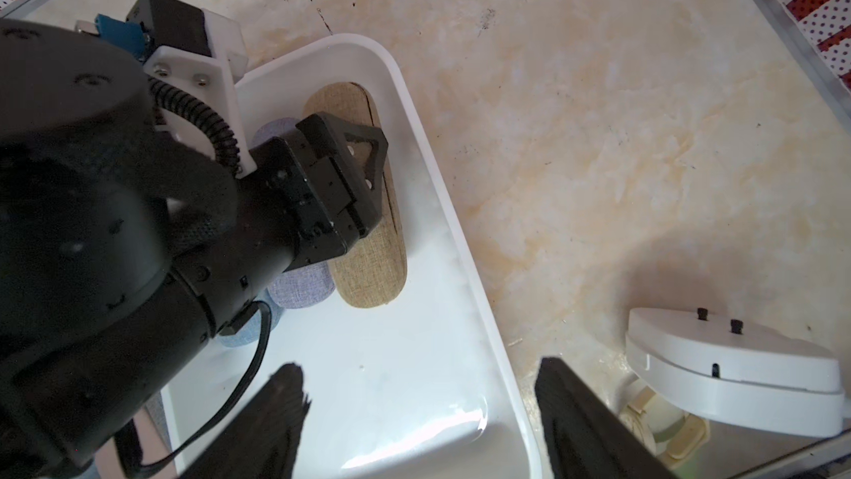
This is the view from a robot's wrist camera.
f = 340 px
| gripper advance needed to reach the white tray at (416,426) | 4.5 in. |
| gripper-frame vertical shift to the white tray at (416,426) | Down by 7.9 in. |
